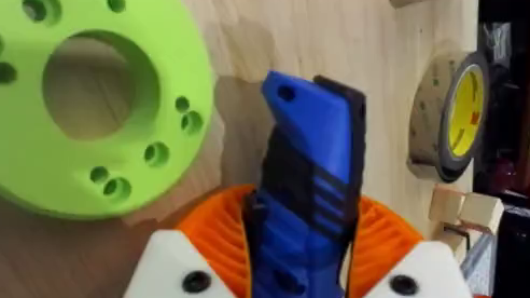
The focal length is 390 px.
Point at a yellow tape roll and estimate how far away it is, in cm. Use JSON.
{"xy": [450, 102], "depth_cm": 32.1}
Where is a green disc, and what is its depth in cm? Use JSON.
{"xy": [70, 177], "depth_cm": 12.5}
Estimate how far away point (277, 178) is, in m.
0.170
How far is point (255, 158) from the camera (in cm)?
21.1
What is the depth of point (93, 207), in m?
0.133
